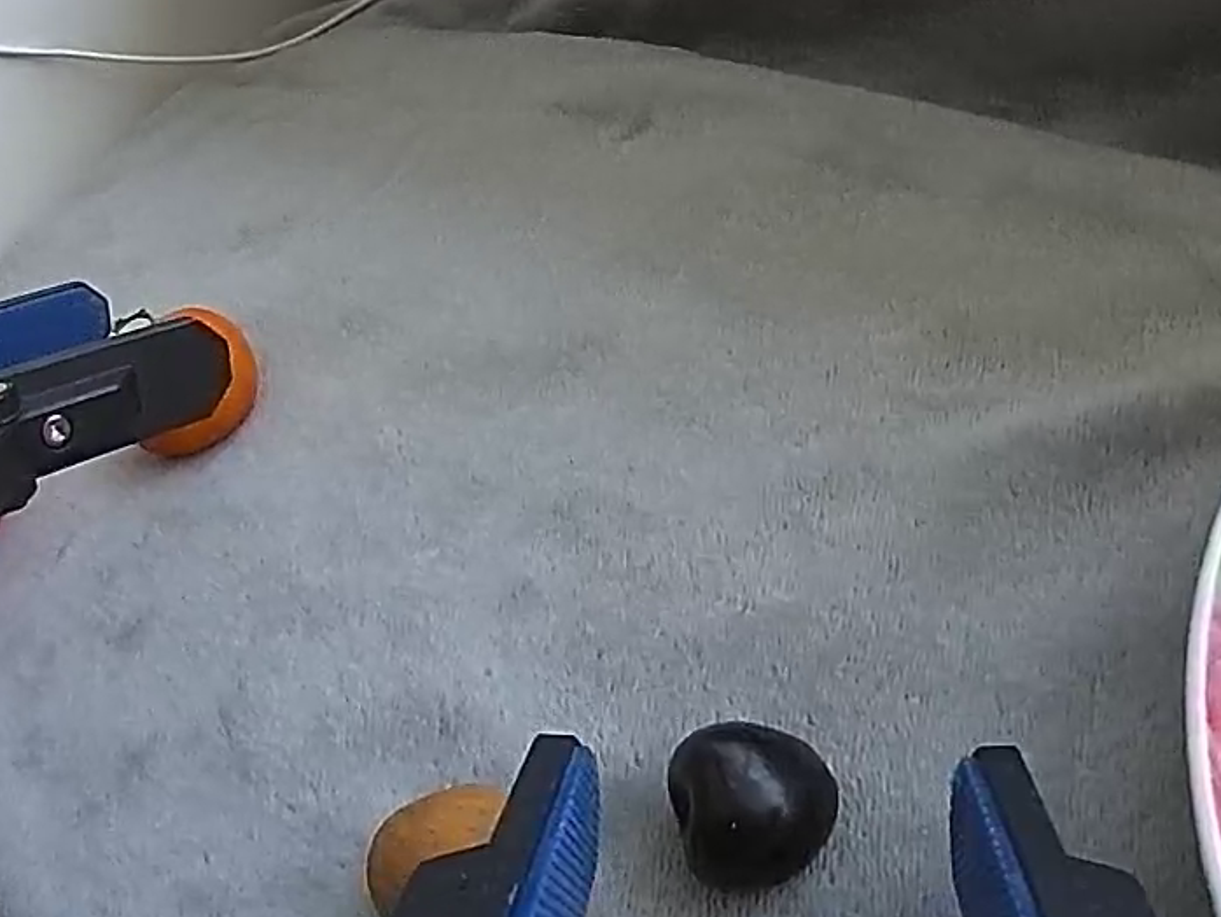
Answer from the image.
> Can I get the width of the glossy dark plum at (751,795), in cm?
2.3 cm
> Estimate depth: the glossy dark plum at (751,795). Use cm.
14.3 cm
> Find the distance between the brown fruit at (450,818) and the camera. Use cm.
14.6 cm
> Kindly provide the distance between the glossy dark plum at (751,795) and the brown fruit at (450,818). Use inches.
1.7 in
